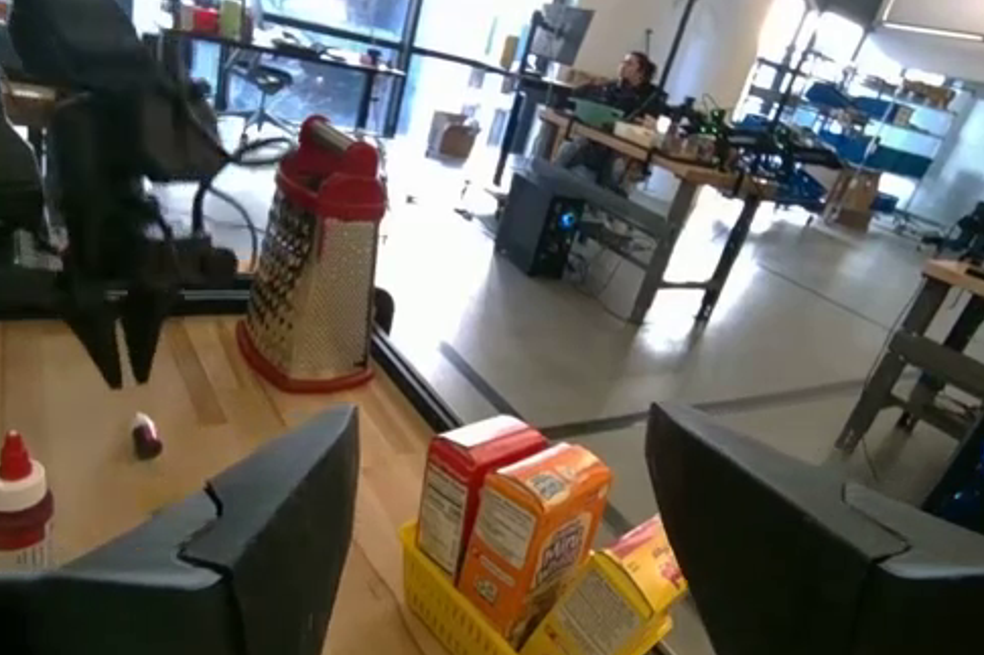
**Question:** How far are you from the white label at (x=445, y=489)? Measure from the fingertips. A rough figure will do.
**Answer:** 31 cm

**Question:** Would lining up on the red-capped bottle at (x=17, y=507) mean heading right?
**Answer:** No

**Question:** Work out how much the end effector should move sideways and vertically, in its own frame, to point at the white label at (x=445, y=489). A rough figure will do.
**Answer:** Left by 2 cm, down by 18 cm

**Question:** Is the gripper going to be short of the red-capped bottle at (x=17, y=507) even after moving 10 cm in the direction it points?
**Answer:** Yes

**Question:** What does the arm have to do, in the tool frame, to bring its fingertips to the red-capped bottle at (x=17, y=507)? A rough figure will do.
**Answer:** Left by 24 cm, down by 15 cm, forward by 19 cm

